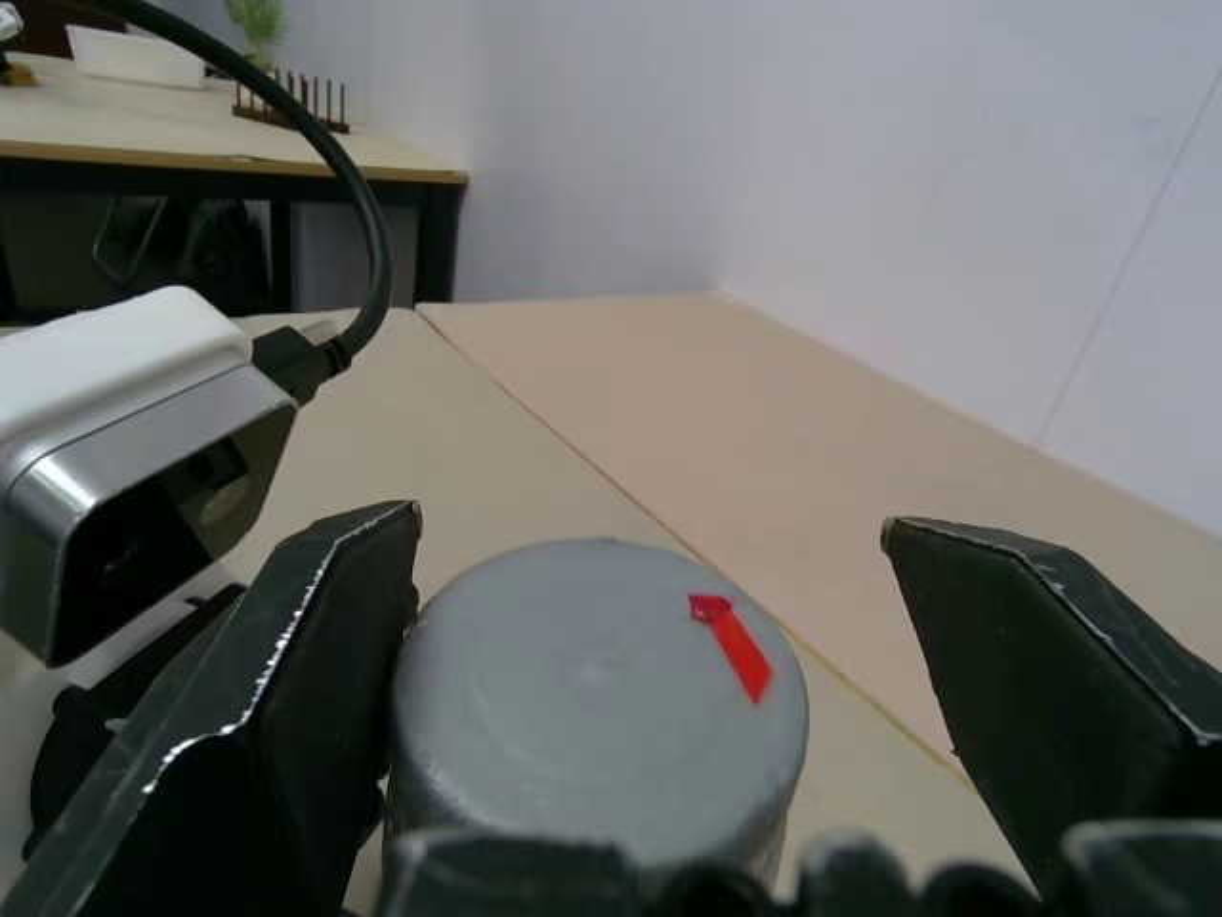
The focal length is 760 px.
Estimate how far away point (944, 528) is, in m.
0.09
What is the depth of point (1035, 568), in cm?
7.2
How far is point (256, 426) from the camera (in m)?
0.12
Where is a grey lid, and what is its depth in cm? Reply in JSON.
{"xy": [569, 707], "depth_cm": 7.3}
